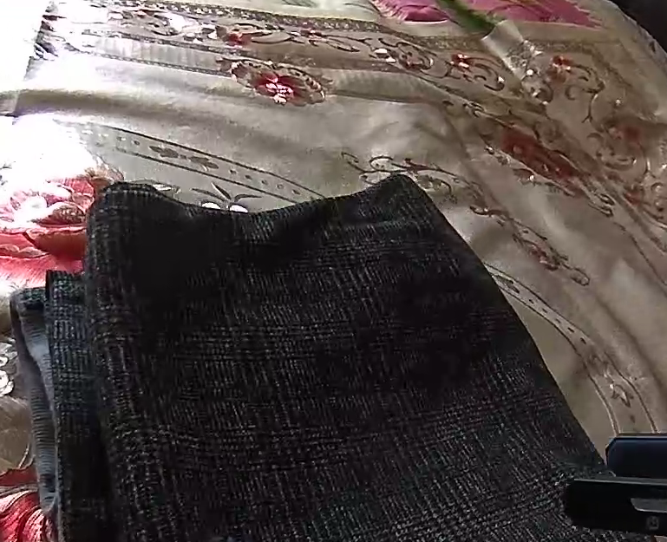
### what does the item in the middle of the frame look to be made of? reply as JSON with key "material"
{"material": "woven fabric"}

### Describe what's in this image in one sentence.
A folded dark checked garment lies on a shiny beige bedspread with red floral patterns, with part of a black gripper at the lower right.

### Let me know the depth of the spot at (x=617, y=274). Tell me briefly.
49.1 centimeters or so.

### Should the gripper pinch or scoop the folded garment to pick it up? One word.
Pinch

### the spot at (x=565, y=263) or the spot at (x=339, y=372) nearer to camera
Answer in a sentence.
The spot at (x=339, y=372) is nearer.

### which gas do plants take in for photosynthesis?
Carbon dioxide

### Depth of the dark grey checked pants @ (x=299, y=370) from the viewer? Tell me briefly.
22.8 centimeters.

